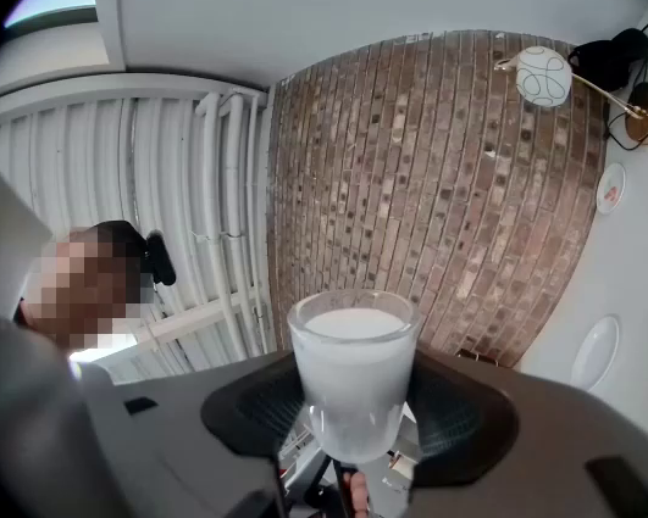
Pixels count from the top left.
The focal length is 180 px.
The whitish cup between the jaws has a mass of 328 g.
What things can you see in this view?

I can see a whitish cup, black gripper jaws, a brick wall, white pipes, a patterned round lamp, white oval objects on the wall and a person with a blurred face.

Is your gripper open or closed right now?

It is partly open, with its two black jaws on either side of a cup.

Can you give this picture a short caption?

A gripper's view of a whitish cup between its jaws, beneath a brick wall and a white ceiling with pipes.

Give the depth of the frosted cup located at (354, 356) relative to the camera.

6.2 centimetres

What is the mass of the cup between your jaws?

328 g

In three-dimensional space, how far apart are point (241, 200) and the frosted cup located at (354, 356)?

150.2 centimetres

